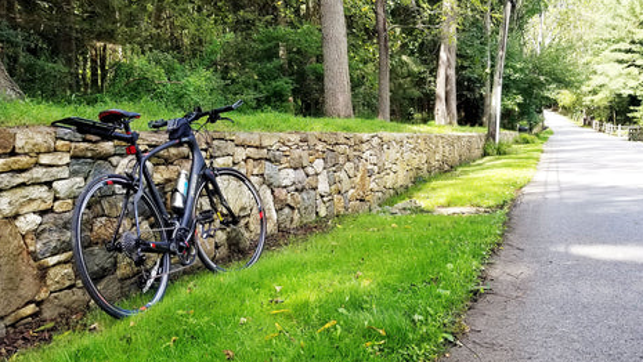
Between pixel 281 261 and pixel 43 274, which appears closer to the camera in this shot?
pixel 43 274

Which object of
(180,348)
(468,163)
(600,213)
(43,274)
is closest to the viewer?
(180,348)

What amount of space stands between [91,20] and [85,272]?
8520 mm

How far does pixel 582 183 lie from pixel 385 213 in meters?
5.04

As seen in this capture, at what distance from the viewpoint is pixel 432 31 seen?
1747cm

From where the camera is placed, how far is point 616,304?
3.09 meters

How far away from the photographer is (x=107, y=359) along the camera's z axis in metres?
2.45

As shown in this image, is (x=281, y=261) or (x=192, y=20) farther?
(x=192, y=20)

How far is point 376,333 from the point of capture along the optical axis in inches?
103

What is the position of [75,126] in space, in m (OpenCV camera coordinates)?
(-1.72, -0.38, 3.36)

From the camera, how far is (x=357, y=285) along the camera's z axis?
3.34 meters

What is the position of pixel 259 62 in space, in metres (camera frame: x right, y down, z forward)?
(-1.58, -3.04, 12.03)

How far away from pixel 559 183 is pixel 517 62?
61.6 ft

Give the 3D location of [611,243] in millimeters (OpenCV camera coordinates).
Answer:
(3088, 668, 4617)

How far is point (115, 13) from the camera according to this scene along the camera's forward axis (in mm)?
10151

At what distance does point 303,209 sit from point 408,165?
5058mm

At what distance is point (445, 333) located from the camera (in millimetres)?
2733

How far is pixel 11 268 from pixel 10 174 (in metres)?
0.58

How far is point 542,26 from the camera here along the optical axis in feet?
165

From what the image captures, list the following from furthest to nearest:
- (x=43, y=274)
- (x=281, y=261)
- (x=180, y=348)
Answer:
1. (x=281, y=261)
2. (x=43, y=274)
3. (x=180, y=348)

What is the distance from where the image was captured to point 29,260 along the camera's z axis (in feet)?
9.90

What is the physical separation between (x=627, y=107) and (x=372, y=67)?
112 ft

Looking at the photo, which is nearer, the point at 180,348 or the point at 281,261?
the point at 180,348
